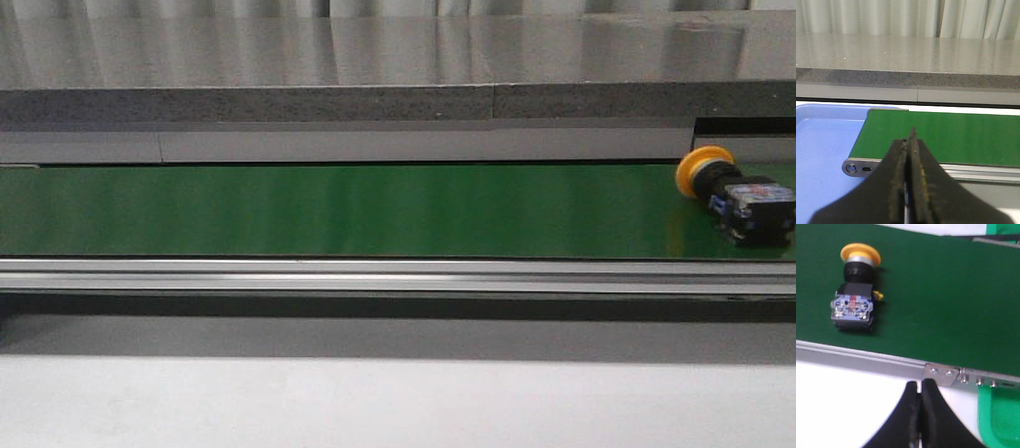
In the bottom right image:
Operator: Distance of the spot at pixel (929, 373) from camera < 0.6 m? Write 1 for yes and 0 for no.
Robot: 1
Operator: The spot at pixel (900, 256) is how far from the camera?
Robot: Estimated at 0.303 m.
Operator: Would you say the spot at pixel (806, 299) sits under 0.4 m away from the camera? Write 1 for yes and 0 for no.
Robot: 1
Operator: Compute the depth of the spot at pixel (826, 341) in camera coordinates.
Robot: Close to 0.264 m.
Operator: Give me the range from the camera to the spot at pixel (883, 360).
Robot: I'd say 0.263 m.
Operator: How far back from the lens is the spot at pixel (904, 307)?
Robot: Approximately 0.280 m.
